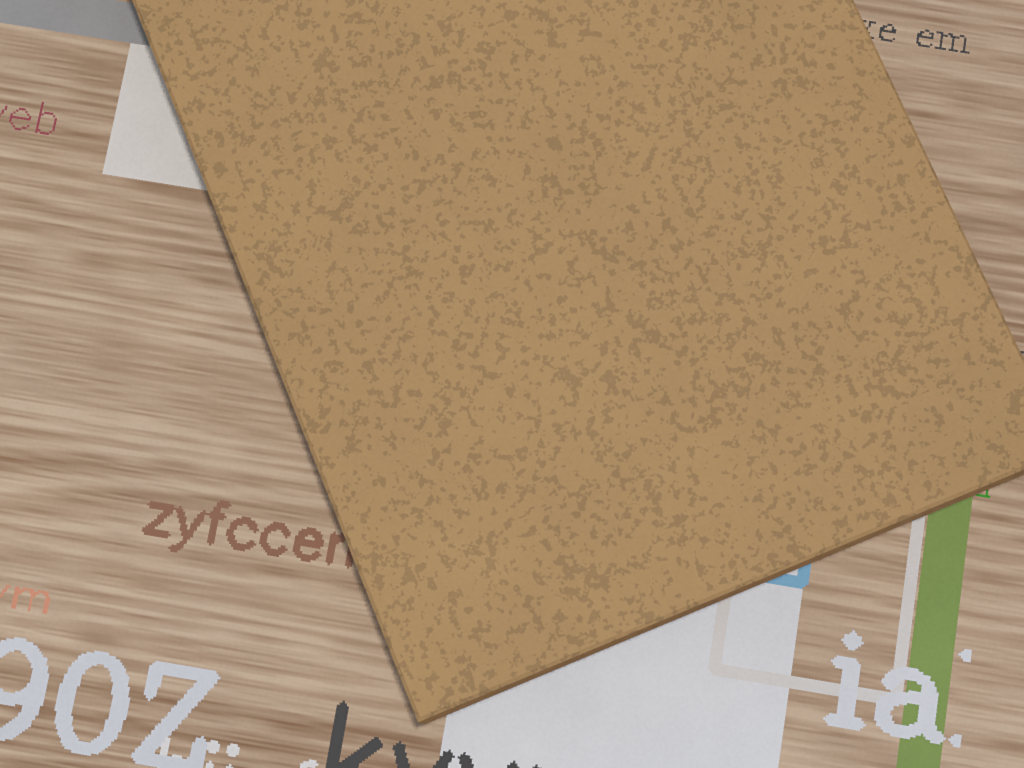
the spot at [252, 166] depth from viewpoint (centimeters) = 41
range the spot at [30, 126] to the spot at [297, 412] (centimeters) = 10
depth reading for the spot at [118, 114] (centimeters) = 44
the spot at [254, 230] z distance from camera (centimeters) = 41
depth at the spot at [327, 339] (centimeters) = 41
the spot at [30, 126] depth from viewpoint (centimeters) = 44
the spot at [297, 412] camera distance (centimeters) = 40
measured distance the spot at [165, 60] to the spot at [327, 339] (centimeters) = 7
